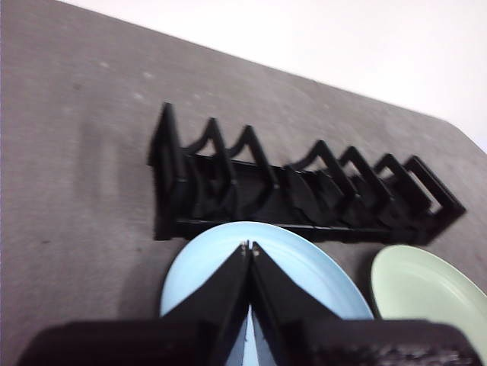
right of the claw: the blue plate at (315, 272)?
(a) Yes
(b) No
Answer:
a
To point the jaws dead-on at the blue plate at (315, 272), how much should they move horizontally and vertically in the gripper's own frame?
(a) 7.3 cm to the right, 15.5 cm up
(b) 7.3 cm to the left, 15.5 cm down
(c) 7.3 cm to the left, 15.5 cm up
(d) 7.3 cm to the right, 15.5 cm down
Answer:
d
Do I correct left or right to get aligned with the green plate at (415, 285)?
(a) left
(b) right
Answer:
b
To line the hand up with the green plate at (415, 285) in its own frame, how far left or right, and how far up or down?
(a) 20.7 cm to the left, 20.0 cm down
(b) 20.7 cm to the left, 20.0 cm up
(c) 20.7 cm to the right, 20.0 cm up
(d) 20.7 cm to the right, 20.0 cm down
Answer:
d
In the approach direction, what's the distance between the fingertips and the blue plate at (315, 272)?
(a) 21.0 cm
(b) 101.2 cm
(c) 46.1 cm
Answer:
a
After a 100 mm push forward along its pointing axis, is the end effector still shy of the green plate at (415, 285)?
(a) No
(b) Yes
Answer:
b
